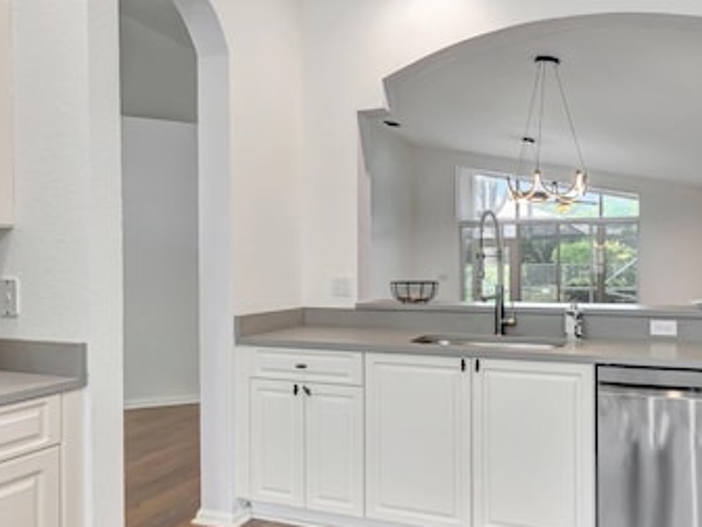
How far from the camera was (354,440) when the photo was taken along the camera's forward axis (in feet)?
9.36

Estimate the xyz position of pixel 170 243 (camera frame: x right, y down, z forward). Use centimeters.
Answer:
(-152, -17, 569)

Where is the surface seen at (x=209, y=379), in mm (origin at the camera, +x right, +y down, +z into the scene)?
(-666, 565, 3157)

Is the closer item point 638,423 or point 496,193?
point 638,423

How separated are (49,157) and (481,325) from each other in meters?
2.07

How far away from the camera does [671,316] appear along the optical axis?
2804 mm

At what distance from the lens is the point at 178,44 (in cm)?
572

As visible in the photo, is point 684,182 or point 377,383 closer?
point 377,383

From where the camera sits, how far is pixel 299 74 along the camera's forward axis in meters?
3.62

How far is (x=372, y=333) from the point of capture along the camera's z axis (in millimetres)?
3189

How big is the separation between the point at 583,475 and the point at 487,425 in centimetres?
43

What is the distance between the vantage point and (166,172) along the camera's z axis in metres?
5.71

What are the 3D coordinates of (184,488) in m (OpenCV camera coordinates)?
(-0.90, 1.25, 3.62)

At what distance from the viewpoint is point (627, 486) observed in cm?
229

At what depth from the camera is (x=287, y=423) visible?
301cm

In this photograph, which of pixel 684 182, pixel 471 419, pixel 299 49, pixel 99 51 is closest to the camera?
pixel 99 51

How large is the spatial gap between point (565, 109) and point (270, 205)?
3686 mm

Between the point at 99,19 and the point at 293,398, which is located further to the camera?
the point at 293,398

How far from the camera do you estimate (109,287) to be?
2140 mm

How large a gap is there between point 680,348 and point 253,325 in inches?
77.9

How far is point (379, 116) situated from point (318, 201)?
23.4 inches

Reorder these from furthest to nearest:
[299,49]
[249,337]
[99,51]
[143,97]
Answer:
[143,97] → [299,49] → [249,337] → [99,51]

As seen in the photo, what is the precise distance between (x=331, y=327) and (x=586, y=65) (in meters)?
2.69
